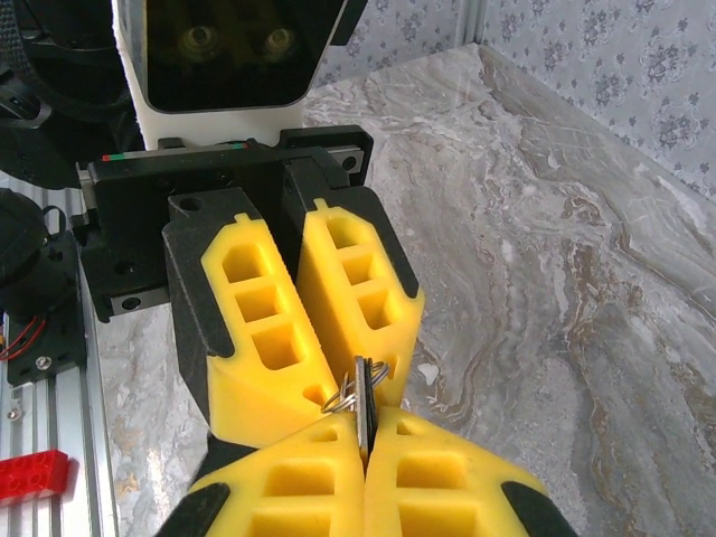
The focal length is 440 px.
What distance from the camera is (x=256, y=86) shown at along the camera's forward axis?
0.11m

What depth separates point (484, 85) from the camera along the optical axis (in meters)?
0.72

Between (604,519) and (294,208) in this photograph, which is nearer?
(294,208)

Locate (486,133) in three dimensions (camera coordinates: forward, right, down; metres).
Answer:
(0.638, 0.186, -0.198)

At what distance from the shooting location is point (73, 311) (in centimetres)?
46.8

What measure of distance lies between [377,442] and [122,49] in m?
0.11

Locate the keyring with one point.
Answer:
(338, 401)

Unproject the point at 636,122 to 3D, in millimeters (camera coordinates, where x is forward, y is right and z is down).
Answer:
(613, 392, -208)

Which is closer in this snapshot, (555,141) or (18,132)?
(18,132)

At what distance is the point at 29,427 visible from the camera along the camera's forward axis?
0.40 m

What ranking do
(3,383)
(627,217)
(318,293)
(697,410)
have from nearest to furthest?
(318,293) → (697,410) → (3,383) → (627,217)

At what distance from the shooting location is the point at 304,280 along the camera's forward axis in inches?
5.23

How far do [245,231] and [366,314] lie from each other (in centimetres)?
3.9

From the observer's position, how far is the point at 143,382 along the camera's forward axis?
1.392 ft

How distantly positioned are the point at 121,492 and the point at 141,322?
170 millimetres

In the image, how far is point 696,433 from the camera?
1.219ft

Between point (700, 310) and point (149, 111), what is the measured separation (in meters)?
0.53

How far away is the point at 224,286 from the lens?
0.10 metres
